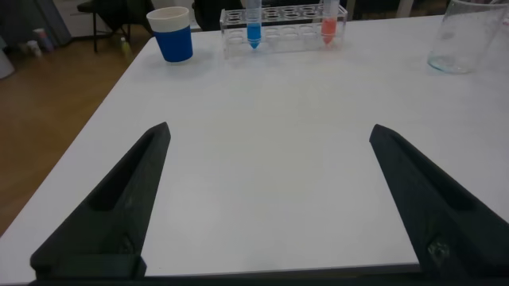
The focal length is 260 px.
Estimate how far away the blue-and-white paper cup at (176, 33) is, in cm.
47.5
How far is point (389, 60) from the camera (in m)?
0.47
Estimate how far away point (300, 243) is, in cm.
22.7
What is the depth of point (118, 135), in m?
0.36
